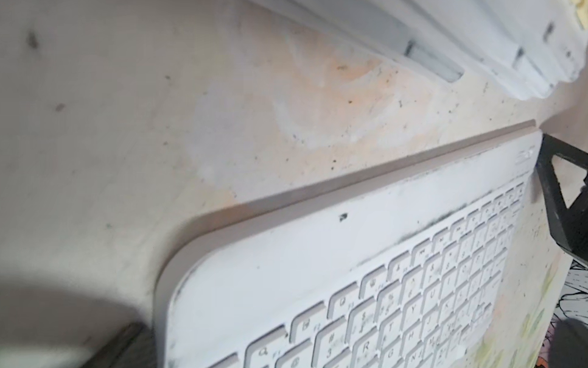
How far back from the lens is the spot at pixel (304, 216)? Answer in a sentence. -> From where the picture was taken, the spot at pixel (304, 216) is about 12.3 cm away.
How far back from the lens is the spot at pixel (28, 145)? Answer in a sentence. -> From where the picture was taken, the spot at pixel (28, 145) is about 7.6 cm away.
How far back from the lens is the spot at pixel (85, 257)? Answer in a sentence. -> From where the picture was taken, the spot at pixel (85, 257) is about 9.1 cm away.
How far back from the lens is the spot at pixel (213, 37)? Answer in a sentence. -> From where the picture was taken, the spot at pixel (213, 37) is about 8.7 cm away.
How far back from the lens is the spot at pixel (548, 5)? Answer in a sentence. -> From where the picture was taken, the spot at pixel (548, 5) is about 7.6 cm away.
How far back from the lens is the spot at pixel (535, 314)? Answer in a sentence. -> From where the picture was taken, the spot at pixel (535, 314) is about 46.4 cm away.
